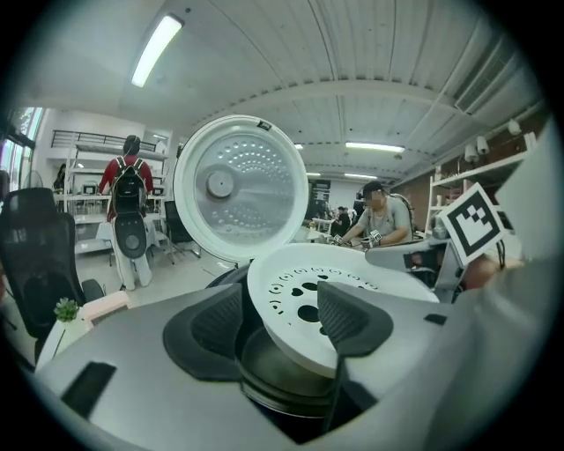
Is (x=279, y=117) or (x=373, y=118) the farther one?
(x=279, y=117)

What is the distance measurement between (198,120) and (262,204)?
3.652 m

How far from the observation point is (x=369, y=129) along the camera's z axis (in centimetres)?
215.5

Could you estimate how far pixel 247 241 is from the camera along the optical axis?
0.242 meters

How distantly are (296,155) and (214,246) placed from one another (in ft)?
0.807

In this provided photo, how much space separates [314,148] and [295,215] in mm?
4075

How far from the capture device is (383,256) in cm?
15.0

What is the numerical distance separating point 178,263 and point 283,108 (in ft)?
10.739

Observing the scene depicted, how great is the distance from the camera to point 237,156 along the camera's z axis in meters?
0.209

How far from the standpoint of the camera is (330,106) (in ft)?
5.841

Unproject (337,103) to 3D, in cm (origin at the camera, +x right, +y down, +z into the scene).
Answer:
(97.1, -195.9, 167.1)

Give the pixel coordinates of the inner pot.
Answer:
(274, 371)

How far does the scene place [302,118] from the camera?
2.292m

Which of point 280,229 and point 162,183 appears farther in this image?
point 162,183

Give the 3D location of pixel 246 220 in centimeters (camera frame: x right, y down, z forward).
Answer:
(-6.1, -0.1, 23.8)

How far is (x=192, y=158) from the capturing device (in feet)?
0.516

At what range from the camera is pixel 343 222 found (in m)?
4.087

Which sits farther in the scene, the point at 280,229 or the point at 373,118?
the point at 373,118
